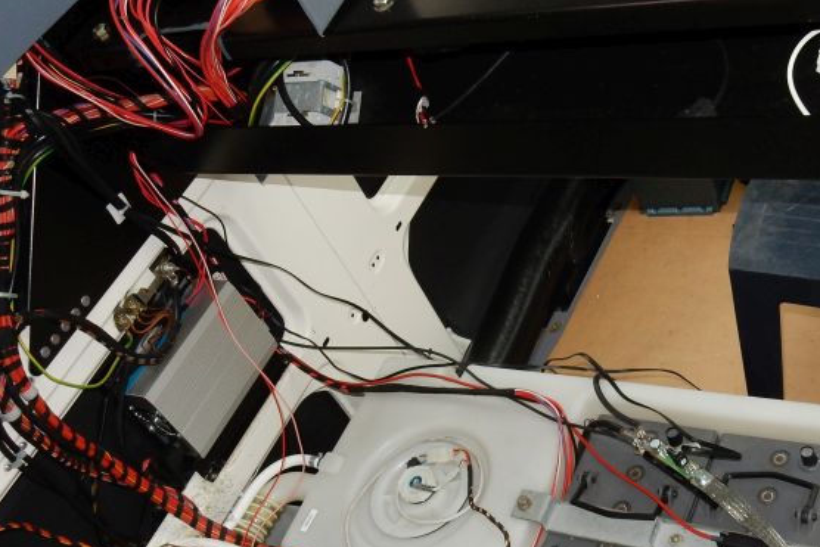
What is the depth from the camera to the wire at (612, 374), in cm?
150.6
